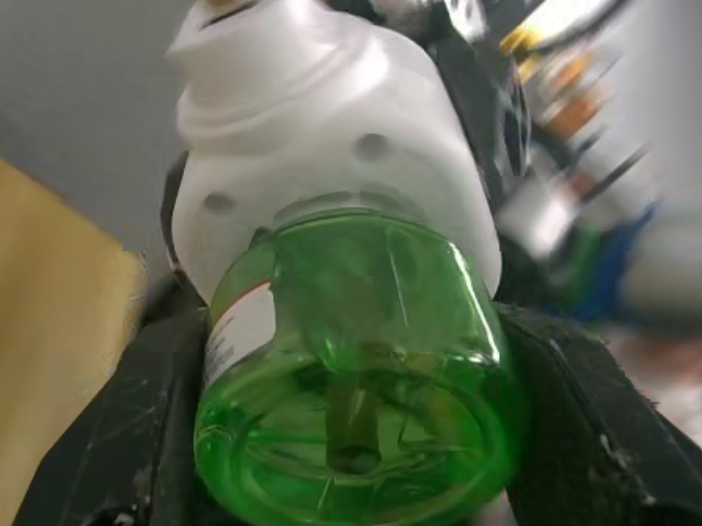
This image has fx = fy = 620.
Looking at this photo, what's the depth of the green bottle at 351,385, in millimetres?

70 millimetres.

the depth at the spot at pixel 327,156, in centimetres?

9.0 centimetres.

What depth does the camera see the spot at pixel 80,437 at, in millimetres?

63 millimetres.

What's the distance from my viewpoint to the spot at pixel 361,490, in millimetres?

81 millimetres.

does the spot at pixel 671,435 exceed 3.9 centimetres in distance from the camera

Yes.

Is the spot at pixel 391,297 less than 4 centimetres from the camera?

No.

